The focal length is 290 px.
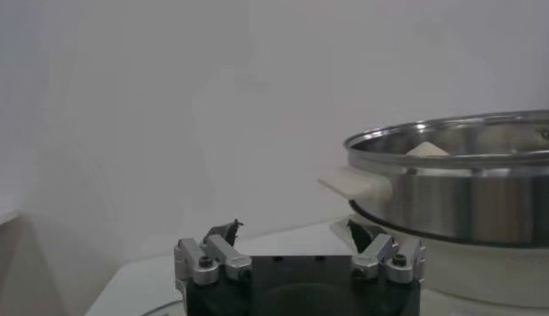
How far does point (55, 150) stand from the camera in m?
0.59

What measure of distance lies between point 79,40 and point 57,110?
14.2 cm

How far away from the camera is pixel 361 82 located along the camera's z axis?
65.5cm

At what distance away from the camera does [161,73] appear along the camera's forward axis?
0.59 meters

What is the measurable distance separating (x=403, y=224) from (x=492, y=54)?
667 millimetres

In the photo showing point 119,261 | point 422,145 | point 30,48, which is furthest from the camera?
point 119,261

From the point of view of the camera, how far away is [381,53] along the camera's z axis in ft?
2.13

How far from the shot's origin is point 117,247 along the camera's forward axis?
0.64 metres

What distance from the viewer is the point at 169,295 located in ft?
1.62

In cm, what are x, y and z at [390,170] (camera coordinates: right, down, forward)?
(10.6, 1.1, 26.4)

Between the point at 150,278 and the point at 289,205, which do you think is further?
the point at 289,205

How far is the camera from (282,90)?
2.074ft

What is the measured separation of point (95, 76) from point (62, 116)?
0.341ft

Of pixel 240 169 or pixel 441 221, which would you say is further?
pixel 240 169

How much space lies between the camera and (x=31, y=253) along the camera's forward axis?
624 millimetres

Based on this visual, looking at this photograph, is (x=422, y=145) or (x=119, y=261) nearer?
(x=422, y=145)

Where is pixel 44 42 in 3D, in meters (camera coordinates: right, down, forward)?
(-0.434, -0.217, 0.554)

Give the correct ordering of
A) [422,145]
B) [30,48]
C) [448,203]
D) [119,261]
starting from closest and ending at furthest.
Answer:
[448,203] < [422,145] < [30,48] < [119,261]

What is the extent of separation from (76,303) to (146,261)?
0.686 ft

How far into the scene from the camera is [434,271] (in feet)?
0.84

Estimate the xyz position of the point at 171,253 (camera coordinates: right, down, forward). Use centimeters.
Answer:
(-22.6, 20.8, 64.3)

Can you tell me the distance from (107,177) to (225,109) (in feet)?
0.94

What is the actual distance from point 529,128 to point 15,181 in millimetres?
895
